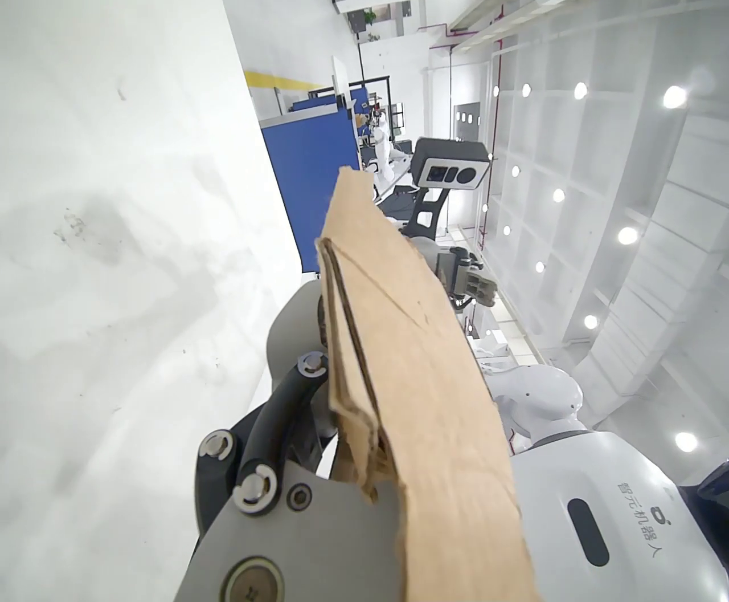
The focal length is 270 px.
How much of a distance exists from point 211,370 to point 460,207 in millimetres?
10102

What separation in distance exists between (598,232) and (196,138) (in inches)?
344.57

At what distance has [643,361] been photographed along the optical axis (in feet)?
18.273

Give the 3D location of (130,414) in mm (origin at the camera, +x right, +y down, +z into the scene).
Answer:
(-182, 85, 211)

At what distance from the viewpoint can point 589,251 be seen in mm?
6650

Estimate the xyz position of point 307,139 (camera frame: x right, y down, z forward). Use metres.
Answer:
(-0.165, -0.590, 0.940)

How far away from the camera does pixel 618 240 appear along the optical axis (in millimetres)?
6321

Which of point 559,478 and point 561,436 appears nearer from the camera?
point 559,478

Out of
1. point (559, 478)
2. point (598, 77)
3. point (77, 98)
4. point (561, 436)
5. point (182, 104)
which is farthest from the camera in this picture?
point (598, 77)

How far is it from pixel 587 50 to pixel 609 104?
4.415 feet

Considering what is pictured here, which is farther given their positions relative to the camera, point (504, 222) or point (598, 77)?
point (504, 222)

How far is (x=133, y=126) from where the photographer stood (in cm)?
23.0

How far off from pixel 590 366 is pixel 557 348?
1.267 m

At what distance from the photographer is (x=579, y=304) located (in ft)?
24.014

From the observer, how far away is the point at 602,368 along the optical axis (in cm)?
665.1

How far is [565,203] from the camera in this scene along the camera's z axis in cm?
690.7

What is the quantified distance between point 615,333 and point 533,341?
258.8 cm

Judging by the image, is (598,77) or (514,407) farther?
(598,77)

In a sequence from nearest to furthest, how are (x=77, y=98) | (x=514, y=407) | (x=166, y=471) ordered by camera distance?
(x=77, y=98), (x=166, y=471), (x=514, y=407)

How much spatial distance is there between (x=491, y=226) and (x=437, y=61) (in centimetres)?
519.0

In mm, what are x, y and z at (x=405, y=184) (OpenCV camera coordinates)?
(417, -1004, 2206)

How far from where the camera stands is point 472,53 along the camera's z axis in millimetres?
6958

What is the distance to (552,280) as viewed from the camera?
313.04 inches
